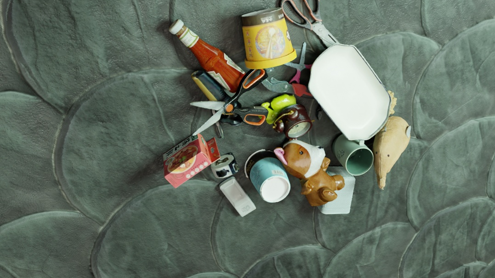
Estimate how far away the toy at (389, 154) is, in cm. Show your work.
Opposite edges: (410, 126), (377, 185)
Real size across the view: about 18.2 cm
Apparent size = sqrt((410 - 377)^2 + (185 - 126)^2) = 68 px
Focal length: about 420 px
Depth = focal length * real size / apparent size = 420 * 18.2 / 68 = 112.4 cm
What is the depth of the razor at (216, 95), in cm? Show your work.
Opposite edges: (199, 70), (235, 125)
Real size across the view: about 15.6 cm
Apparent size = sqrt((235 - 199)^2 + (125 - 70)^2) = 66 px
Depth = focal length * real size / apparent size = 420 * 15.6 / 66 = 99.3 cm
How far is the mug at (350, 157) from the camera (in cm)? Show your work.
Opposite edges: (338, 135), (368, 171)
Real size across the view: about 12.5 cm
Apparent size = sqrt((368 - 338)^2 + (171 - 135)^2) = 47 px
Depth = focal length * real size / apparent size = 420 * 12.5 / 47 = 111.7 cm
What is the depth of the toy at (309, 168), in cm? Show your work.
Opposite edges: (291, 140), (332, 200)
Real size across the view: about 18.9 cm
Apparent size = sqrt((332 - 291)^2 + (200 - 140)^2) = 73 px
Depth = focal length * real size / apparent size = 420 * 18.9 / 73 = 108.7 cm
